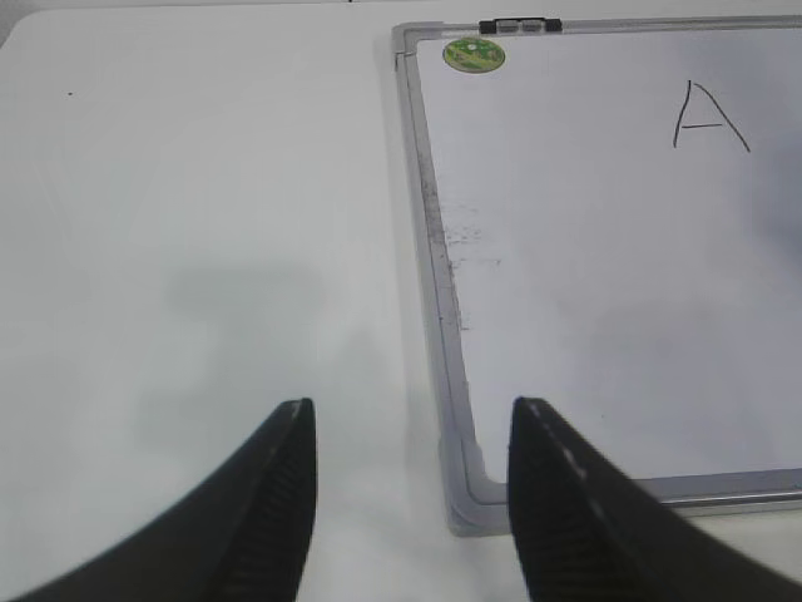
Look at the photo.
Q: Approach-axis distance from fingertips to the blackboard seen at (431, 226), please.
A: Approx. 0.294 meters.
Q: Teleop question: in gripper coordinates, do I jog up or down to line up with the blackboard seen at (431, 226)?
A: Down.
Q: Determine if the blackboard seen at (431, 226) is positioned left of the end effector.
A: No.
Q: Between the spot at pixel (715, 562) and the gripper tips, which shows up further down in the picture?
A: The spot at pixel (715, 562).
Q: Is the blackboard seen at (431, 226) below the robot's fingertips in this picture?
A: No.
